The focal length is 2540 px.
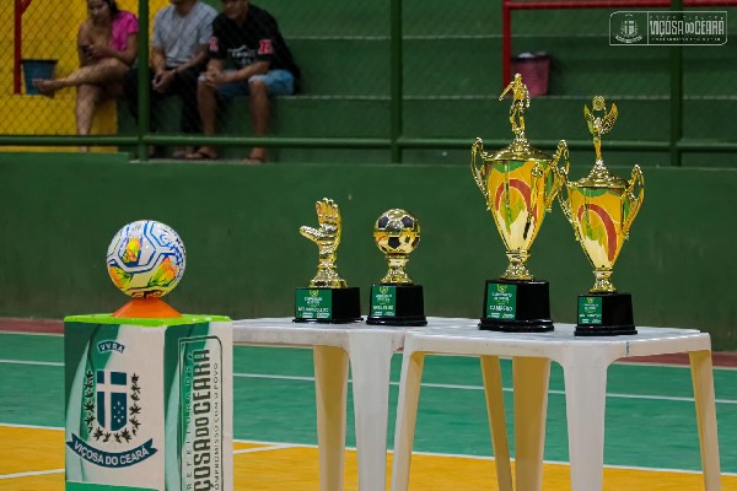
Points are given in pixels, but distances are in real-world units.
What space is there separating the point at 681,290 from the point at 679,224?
1.34 feet

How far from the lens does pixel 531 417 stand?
848cm

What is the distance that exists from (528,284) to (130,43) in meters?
11.3

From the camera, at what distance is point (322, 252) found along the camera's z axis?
28.3 ft

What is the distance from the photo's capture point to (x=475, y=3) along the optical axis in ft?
63.5

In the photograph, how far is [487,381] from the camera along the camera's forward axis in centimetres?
869

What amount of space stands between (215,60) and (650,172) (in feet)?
12.4

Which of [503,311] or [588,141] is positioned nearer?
[503,311]

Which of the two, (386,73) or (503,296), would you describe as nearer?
(503,296)

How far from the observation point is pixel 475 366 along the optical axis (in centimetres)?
1513

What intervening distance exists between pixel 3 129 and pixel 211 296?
2691mm

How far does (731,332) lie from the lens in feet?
50.9

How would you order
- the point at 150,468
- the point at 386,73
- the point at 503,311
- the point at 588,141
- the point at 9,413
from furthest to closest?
the point at 386,73
the point at 588,141
the point at 9,413
the point at 503,311
the point at 150,468

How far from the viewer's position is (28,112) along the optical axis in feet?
64.4

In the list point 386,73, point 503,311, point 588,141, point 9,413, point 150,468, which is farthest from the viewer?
point 386,73

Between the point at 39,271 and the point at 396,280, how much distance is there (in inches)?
407

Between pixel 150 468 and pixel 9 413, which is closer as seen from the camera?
pixel 150 468

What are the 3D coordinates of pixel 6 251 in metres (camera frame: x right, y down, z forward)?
(-2.64, 0.04, 18.59)

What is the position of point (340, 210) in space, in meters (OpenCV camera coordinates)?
(-0.18, -0.23, 17.01)

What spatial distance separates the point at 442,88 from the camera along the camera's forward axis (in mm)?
19037

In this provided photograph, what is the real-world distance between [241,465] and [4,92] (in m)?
9.78

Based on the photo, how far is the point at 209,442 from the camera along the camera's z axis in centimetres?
646

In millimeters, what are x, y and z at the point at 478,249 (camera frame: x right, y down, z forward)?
(716, 28, 16567)
